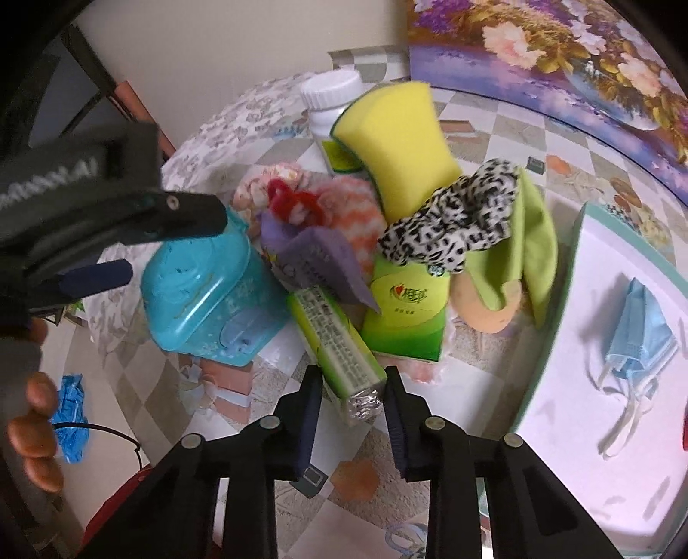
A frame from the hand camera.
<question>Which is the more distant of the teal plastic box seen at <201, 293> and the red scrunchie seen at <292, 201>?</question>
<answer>the red scrunchie</answer>
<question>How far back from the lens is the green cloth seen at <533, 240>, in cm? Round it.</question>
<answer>14 cm</answer>
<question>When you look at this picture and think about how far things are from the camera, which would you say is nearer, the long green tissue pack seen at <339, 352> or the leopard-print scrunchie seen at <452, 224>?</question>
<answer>the long green tissue pack</answer>
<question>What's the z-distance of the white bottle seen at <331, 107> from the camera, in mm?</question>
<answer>159 mm</answer>
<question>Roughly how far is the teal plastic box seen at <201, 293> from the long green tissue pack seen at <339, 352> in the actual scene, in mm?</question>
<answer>75 mm</answer>
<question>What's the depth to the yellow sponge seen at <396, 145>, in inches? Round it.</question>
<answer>5 in</answer>
